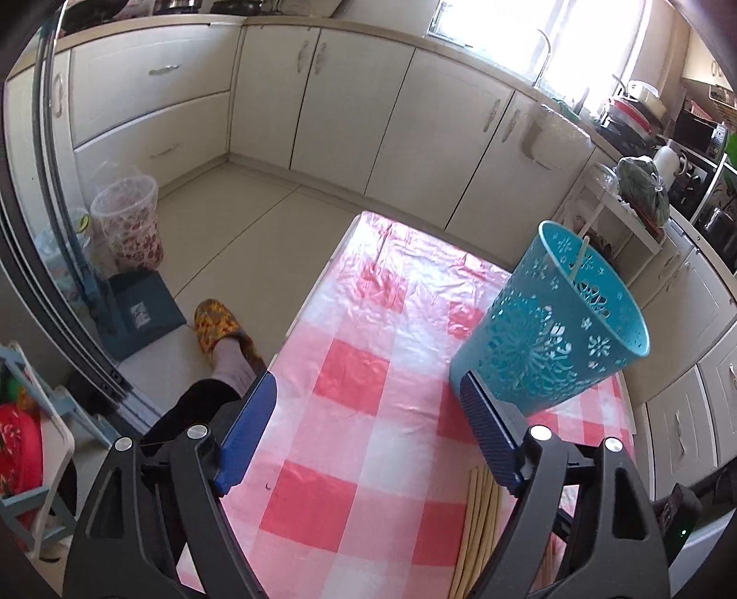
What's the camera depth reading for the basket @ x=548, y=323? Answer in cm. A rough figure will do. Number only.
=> 15
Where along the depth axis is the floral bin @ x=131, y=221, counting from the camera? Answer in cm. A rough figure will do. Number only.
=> 53
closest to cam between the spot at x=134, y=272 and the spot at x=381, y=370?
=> spot at x=381, y=370
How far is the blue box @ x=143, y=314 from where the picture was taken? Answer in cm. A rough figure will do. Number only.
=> 60
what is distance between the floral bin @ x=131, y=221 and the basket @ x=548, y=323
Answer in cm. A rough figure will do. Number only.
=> 84
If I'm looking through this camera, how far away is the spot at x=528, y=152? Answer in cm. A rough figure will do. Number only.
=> 75
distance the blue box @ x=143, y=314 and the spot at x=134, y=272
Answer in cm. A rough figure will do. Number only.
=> 15
